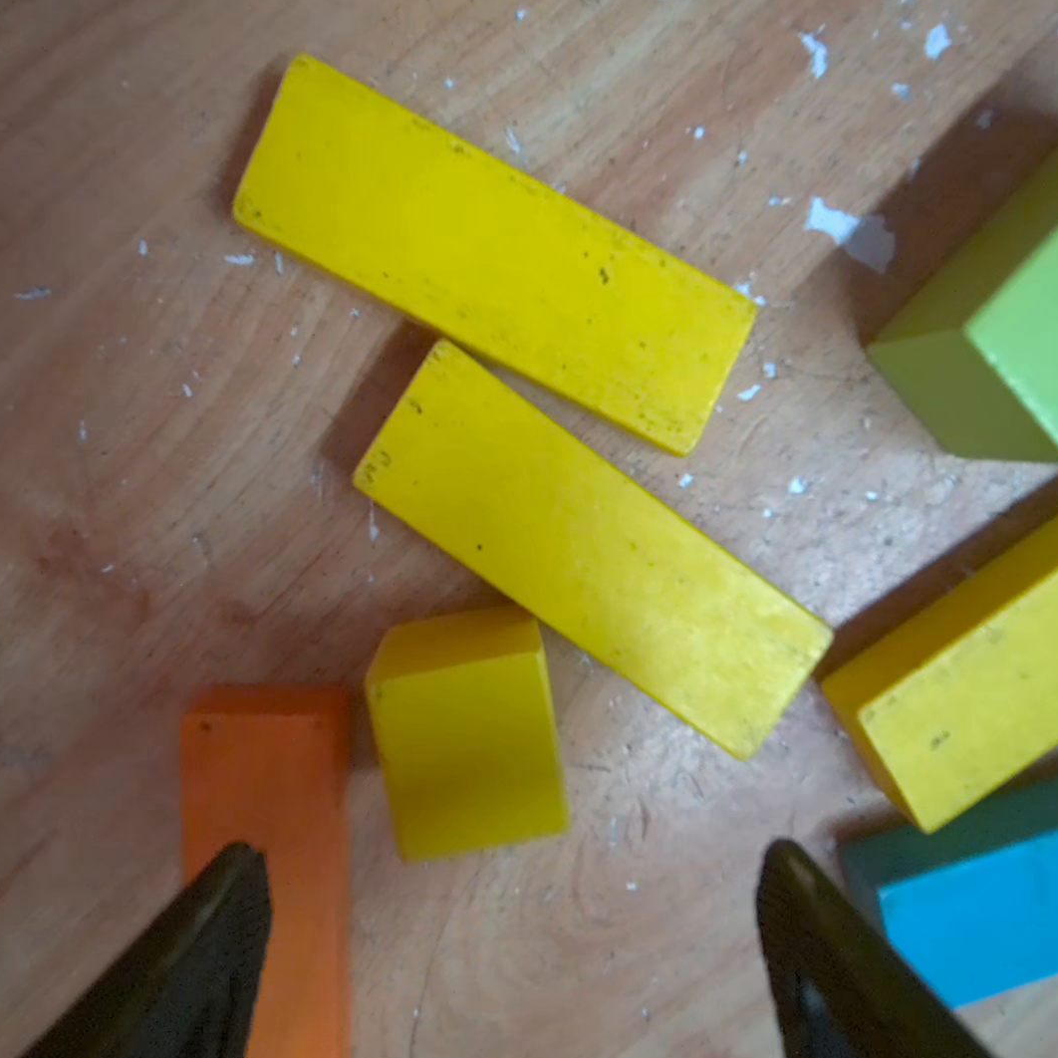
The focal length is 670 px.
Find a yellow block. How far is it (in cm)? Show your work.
Location: (468, 467)
Endpoints: (396, 409), (793, 696)
Span in pixels = sqrt((793 - 396)^2 + (696 - 409)^2) = 490 px
Real span ≈ 9.0 cm
Depth = focal length * real span / span in pixels = 670 * 9.0 / 490 = 12.3 cm
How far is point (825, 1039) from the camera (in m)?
0.079
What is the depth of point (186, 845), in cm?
12.4
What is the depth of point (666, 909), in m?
0.145
